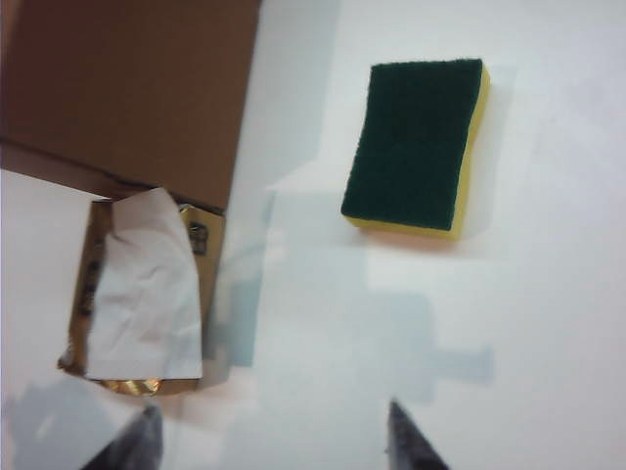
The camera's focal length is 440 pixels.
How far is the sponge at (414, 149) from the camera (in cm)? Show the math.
Physical span ≈ 10.5 cm
Edge pixels: (399, 231), (431, 60)
Span in the image = √((431 − 399)² + (231 − 60)²) = 174 px
Distance = focal length × physical span / span in the image = 440 × 10.5 / 174 = 26.6 cm
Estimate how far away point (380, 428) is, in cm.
27.1
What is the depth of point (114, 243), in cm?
32.0
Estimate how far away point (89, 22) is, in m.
0.254
